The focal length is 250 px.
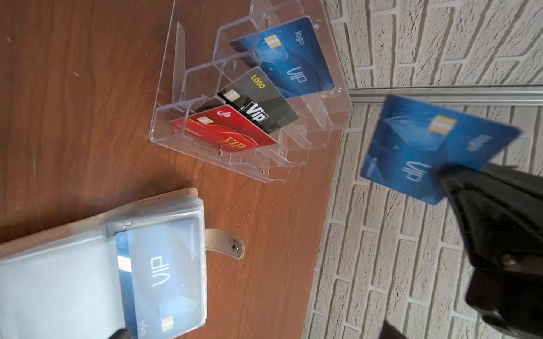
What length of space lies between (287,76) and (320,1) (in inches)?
13.24

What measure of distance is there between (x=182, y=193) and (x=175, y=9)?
0.13 metres

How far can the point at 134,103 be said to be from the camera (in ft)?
0.55

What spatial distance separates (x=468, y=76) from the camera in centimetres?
66.0

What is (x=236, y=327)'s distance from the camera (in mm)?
329

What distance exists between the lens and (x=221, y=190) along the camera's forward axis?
0.26 meters

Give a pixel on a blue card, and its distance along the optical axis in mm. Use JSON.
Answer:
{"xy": [419, 145], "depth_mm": 186}

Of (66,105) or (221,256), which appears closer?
(66,105)

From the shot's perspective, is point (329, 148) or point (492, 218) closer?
point (492, 218)

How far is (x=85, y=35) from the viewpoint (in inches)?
5.42

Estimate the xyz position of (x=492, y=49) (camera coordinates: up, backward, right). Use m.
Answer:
(0.228, -0.567, 0.450)

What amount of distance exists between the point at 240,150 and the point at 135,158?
4.27 inches

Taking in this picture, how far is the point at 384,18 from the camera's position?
0.54 meters

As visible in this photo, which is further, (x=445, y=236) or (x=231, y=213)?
(x=445, y=236)

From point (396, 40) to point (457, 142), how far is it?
503 millimetres

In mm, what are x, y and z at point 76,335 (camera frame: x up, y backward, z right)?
(-93, -136, -117)

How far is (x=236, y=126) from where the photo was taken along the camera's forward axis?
203 millimetres

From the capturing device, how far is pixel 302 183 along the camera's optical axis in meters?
0.51
